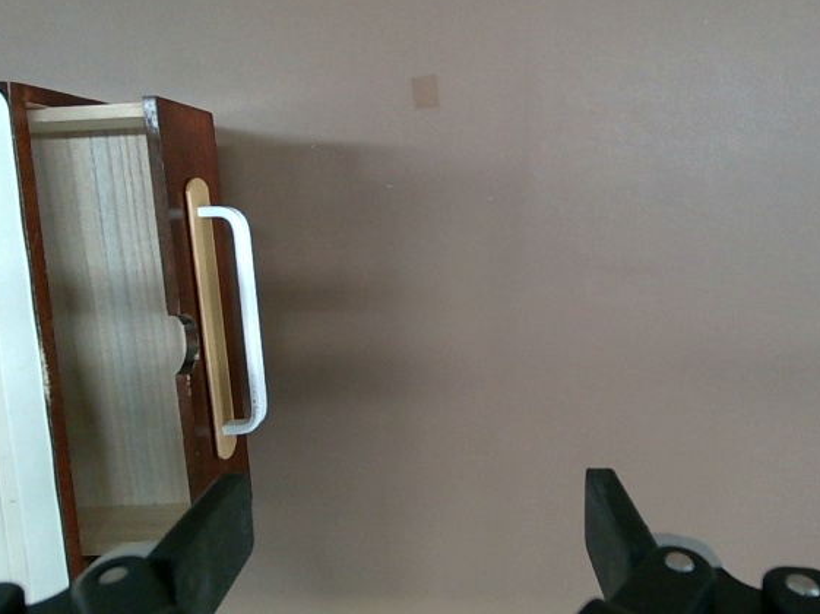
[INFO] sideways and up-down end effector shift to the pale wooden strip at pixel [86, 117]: left by 9.0in, up by 4.6in
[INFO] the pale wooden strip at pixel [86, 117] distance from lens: 14.5in
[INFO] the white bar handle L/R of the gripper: left
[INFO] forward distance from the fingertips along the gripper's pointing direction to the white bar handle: 9.1in
